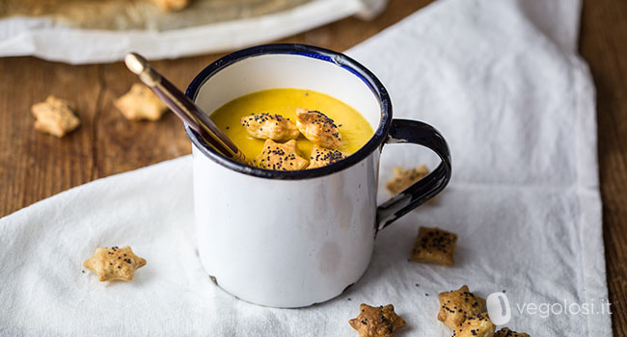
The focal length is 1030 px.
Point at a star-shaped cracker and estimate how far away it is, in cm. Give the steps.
Position in the image: (114, 264)
Opposite edges: (83, 264), (145, 263)
Size in the image = √((145 - 83)² + (264 - 263)²) = 62 px
True size ≈ 2.8 cm
Distance from the camera = focal length × true size / size in the image = 1030 × 2.8 / 62 = 46.5 cm
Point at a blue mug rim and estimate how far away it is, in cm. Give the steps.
Position in the image: (305, 53)
Opposite edges: (185, 93), (390, 111)
Size in the image = √((390 - 185)² + (111 - 93)²) = 206 px
True size ≈ 8.8 cm
Distance from the camera = focal length × true size / size in the image = 1030 × 8.8 / 206 = 44.0 cm
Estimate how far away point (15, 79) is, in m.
0.59
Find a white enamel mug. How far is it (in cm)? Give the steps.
Position in the image: (300, 204)
Opposite edges: (267, 304), (331, 52)
Size in the image = √((331 - 267)² + (304 - 52)²) = 260 px
True size ≈ 11.3 cm
Distance from the camera = focal length × true size / size in the image = 1030 × 11.3 / 260 = 44.8 cm
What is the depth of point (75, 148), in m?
0.55
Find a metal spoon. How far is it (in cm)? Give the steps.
Position in the image: (183, 107)
Opposite edges: (126, 54), (246, 163)
Size in the image = √((246 - 126)² + (163 - 54)²) = 162 px
True size ≈ 6.4 cm
Distance from the camera = focal length × true size / size in the image = 1030 × 6.4 / 162 = 40.7 cm
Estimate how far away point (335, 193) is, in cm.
42.4
